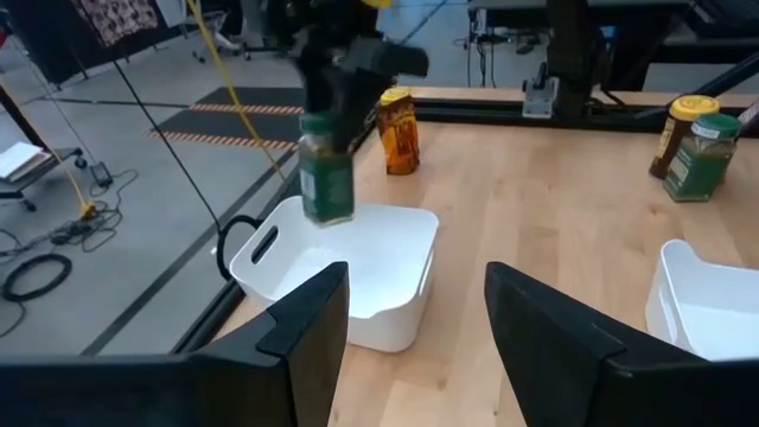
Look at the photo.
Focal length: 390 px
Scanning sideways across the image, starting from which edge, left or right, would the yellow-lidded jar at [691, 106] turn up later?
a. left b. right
a
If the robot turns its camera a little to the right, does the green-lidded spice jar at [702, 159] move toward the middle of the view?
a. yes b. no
a
